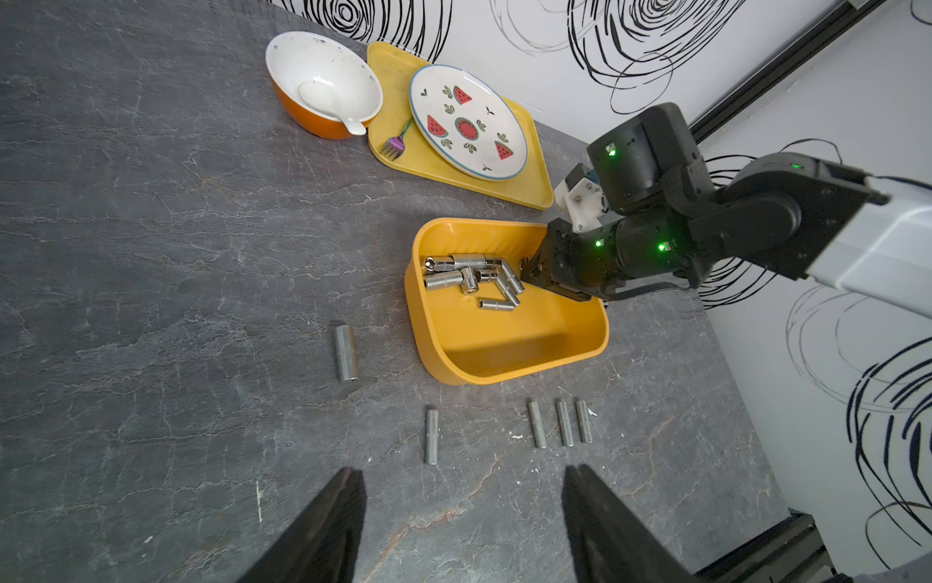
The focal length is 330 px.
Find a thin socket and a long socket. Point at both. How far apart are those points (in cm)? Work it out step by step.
Thin socket: at (347, 365), depth ≈ 29.1 cm
Long socket: at (432, 411), depth ≈ 31.6 cm
Offset in the image plane ≈ 8.7 cm
Depth offset = 31.6 - 29.1 = 2.5 cm
Total distance = sqrt(offset in the image plane^2 + depth offset^2) = sqrt(8.7^2 + 2.5^2) = 9.1 cm
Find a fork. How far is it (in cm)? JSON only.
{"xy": [393, 148], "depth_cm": 42.5}
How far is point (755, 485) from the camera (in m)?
0.528
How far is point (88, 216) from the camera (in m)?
0.253
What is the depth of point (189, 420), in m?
0.236
